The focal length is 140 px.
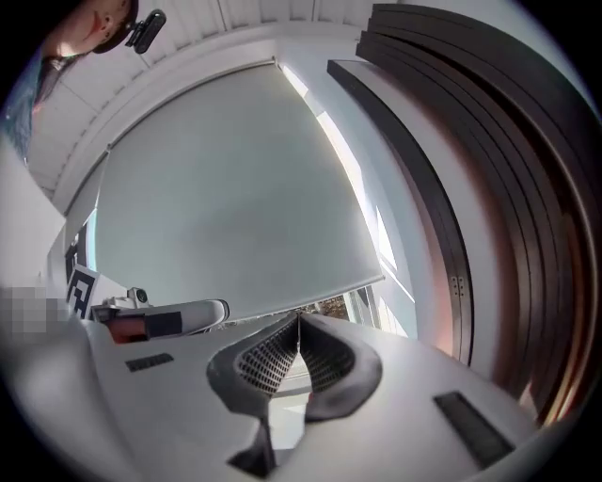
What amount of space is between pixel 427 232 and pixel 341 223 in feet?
0.774

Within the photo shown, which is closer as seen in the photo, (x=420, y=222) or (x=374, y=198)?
(x=420, y=222)

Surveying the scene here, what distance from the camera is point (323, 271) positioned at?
0.400m

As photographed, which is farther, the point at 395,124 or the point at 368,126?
the point at 368,126

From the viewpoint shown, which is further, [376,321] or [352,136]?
[376,321]

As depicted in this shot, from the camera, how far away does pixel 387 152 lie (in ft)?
1.073

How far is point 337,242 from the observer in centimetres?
41.2

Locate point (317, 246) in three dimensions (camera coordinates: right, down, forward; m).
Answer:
(0.049, 0.012, 0.413)

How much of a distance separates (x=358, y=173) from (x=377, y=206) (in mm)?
134

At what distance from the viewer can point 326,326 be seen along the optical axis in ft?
0.262

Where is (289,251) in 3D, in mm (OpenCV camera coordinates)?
(-34, 28, 414)

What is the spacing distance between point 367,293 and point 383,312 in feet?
0.338

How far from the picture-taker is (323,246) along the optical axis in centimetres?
41.3

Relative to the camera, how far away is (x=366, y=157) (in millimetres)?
360

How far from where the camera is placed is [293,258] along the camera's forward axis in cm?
41.0

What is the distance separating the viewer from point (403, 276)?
343 millimetres

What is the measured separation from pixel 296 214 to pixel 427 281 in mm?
417
